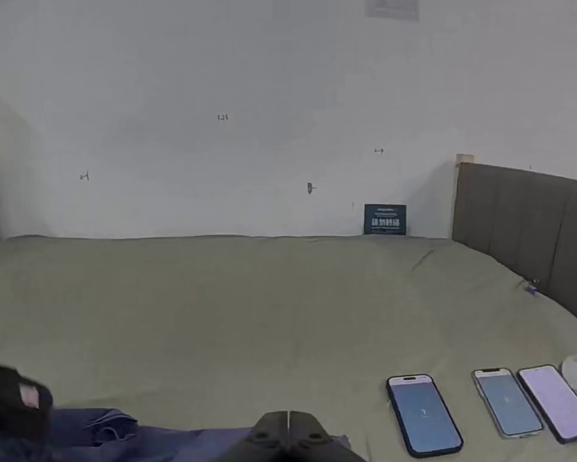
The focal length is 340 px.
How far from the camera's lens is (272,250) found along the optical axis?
110.2 centimetres

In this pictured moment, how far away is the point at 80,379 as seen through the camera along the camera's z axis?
1.420 ft

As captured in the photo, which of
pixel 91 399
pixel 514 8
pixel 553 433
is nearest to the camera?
pixel 553 433

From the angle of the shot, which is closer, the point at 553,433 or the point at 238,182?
the point at 553,433

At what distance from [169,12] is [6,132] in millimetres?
975

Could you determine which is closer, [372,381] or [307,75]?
[372,381]

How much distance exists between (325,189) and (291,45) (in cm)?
58.5

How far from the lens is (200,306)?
69.7 centimetres

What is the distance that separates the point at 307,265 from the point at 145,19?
118.7cm

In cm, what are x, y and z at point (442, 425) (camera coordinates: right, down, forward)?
(19.8, 24.5, 35.8)

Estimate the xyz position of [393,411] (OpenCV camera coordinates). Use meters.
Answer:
(0.141, 0.238, 0.396)

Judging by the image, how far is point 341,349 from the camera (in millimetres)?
540

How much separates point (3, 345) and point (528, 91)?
1974 mm

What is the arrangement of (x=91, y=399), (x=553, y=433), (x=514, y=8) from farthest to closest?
(x=514, y=8) → (x=91, y=399) → (x=553, y=433)

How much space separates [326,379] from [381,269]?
0.488 meters

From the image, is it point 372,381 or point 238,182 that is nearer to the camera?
point 372,381

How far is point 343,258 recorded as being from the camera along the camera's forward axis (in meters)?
1.016

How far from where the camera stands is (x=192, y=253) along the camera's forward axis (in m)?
1.073

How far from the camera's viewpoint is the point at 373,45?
3.944 ft

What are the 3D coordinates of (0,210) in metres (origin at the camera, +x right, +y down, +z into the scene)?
(-1.466, -0.149, 1.340)

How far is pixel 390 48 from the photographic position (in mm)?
1202

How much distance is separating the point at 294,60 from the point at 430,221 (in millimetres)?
848

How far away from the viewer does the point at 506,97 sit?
1223mm
